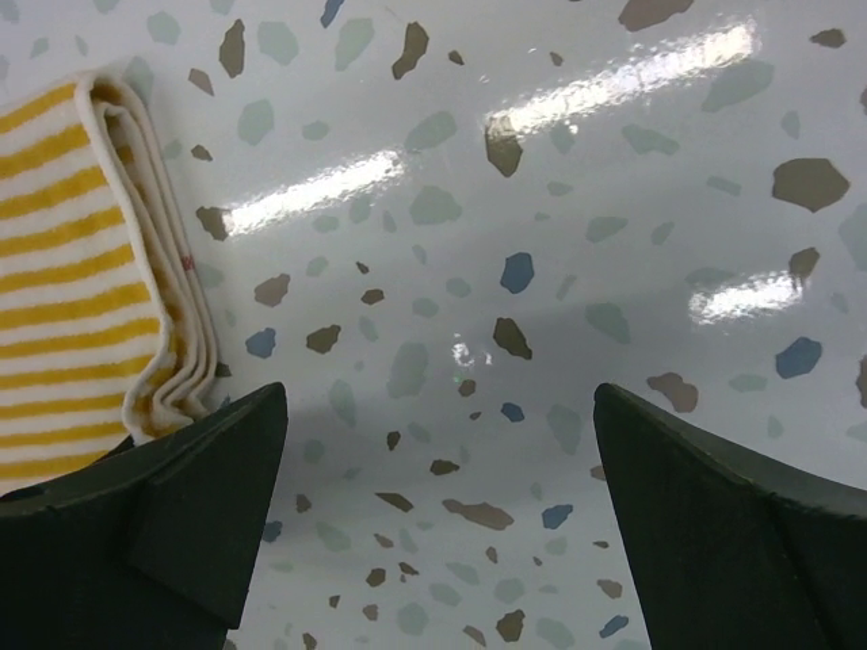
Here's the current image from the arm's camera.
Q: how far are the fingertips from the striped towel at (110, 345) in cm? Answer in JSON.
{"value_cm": 18.0}
